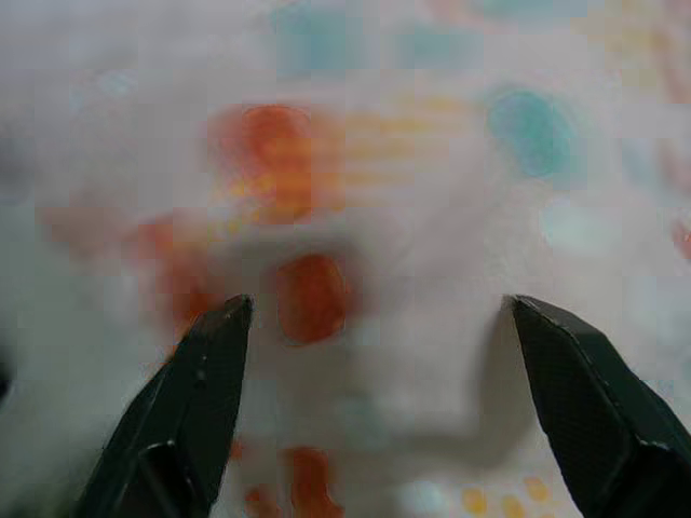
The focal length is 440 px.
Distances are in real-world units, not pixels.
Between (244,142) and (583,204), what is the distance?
95 mm

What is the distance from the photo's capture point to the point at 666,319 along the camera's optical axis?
0.122 meters

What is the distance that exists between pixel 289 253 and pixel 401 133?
0.143 ft

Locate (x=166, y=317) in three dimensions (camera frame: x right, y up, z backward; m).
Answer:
(-0.046, -0.016, -0.111)

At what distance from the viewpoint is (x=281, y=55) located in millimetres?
115

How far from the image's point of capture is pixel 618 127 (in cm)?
12.4

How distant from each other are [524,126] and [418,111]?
29 millimetres

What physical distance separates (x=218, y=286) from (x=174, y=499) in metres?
0.050

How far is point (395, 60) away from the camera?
118mm

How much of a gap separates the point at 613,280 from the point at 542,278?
24mm

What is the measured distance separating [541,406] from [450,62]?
0.090m

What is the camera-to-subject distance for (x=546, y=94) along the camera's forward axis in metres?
0.120

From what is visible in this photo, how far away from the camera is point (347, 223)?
110 millimetres

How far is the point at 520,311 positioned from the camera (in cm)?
10.9

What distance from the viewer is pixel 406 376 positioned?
11.5 centimetres

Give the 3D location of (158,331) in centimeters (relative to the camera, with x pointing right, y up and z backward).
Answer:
(-4.8, -2.0, -11.2)

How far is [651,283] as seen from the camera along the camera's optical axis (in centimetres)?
12.3

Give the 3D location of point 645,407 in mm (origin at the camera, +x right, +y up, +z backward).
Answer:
(49, -25, -71)
